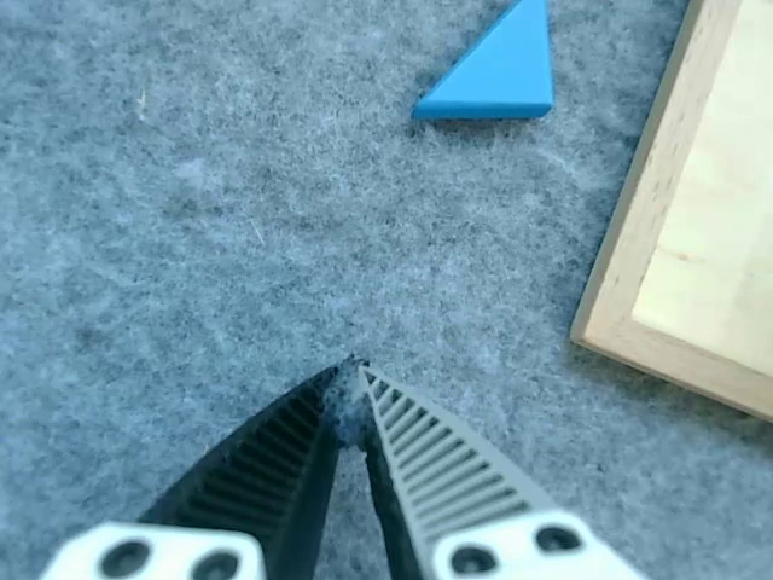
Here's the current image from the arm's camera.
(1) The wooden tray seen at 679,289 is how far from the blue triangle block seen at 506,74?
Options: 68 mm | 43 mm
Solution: 68 mm
